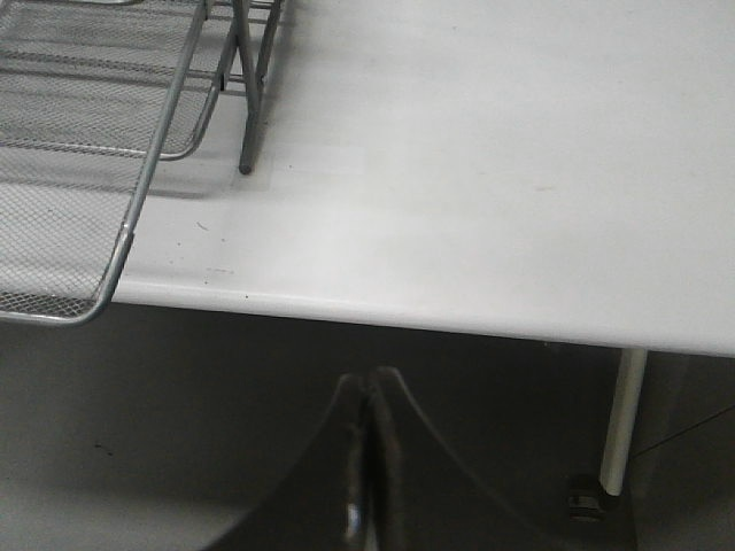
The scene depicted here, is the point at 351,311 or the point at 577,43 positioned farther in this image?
the point at 577,43

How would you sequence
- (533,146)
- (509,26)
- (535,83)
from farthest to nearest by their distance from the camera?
(509,26) > (535,83) > (533,146)

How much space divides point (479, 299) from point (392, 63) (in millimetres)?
252

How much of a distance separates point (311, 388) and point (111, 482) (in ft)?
1.29

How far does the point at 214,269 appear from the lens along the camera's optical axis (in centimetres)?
41.7

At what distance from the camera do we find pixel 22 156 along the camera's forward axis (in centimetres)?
46.5

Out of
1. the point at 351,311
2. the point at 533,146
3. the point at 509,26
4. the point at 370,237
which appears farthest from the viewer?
the point at 509,26

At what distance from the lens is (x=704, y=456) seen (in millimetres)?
745

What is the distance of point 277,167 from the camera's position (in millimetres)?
466

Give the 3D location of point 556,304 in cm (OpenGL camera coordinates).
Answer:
(13.8, -3.1, -40.8)

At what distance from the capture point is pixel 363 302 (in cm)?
40.6

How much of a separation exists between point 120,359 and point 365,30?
88.0 cm

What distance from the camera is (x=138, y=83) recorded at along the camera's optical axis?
1.655 ft

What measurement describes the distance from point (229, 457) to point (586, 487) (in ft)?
2.12

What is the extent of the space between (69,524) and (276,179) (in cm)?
88.5

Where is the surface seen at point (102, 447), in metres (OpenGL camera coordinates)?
(-0.490, -0.347, -1.070)

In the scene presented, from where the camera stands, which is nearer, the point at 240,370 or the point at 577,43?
the point at 577,43

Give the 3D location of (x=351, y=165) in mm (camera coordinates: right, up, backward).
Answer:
(-10, 80, -469)

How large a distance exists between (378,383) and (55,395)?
3.947 feet

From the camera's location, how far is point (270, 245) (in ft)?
1.41

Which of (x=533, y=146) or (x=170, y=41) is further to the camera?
(x=170, y=41)

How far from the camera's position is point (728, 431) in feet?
2.27

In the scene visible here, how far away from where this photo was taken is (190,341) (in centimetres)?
115.0
